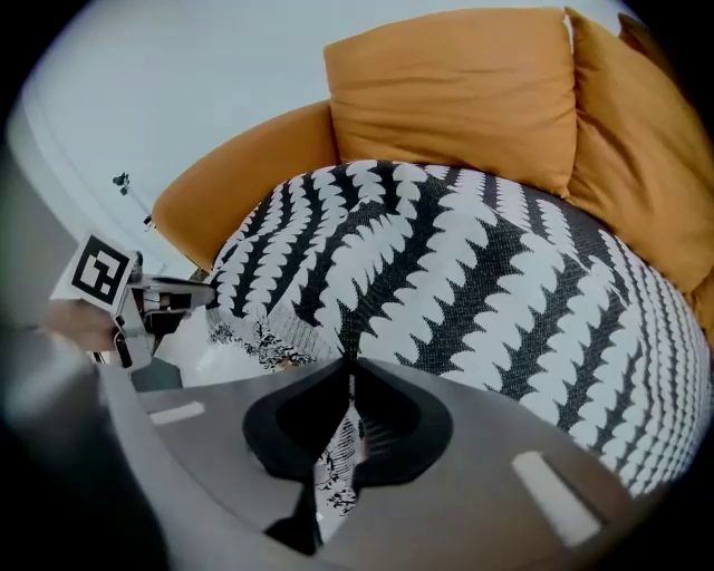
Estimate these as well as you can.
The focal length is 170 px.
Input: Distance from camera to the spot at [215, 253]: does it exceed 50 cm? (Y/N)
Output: N
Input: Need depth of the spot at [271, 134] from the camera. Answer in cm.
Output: 28.4
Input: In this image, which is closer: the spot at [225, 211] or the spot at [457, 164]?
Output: spot at [457, 164]
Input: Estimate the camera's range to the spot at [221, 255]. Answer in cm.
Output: 28.1
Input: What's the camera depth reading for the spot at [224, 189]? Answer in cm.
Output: 26.7
